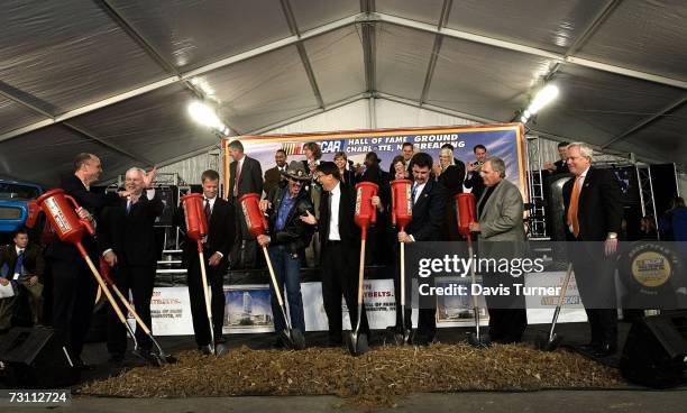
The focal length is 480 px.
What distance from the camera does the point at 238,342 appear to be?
5238 millimetres

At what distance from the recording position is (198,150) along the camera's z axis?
16453mm

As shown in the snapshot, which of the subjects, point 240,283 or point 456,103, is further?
point 456,103

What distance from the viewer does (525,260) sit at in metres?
4.53

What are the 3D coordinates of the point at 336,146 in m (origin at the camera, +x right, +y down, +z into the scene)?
(-0.11, -0.92, 7.44)

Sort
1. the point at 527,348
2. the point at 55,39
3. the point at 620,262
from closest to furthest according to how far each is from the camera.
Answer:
the point at 527,348
the point at 620,262
the point at 55,39

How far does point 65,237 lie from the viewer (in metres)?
3.79

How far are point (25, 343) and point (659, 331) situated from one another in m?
4.22

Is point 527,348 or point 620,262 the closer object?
point 527,348

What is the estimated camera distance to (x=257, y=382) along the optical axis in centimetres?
321

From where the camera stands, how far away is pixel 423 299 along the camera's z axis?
4.52 metres

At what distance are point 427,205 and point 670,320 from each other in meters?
2.03

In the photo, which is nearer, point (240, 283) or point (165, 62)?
point (240, 283)

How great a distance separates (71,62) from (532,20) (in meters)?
8.46

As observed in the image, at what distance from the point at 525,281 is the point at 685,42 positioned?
599 centimetres

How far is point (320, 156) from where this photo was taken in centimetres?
700

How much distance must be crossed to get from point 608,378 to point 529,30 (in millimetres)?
8060

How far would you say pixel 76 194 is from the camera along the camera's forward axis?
4094 mm

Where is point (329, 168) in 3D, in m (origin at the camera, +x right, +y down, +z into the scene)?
(-0.13, -0.35, 4.48)

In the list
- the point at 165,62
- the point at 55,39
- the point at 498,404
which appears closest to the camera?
the point at 498,404

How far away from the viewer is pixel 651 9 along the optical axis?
24.9 ft

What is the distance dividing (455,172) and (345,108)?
1141cm

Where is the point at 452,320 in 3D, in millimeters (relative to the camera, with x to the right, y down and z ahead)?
(1323, 1377, 5855)
